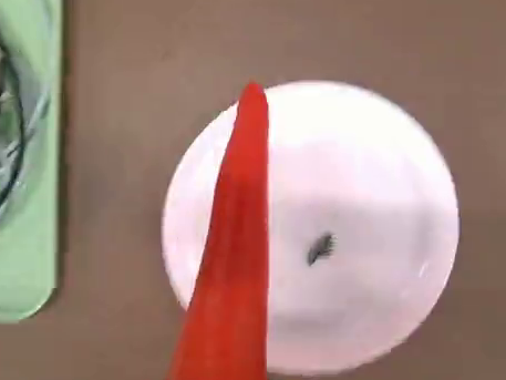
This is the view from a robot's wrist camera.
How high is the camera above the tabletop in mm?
It's 284 millimetres up.
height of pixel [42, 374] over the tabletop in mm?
Its height is 0 millimetres.
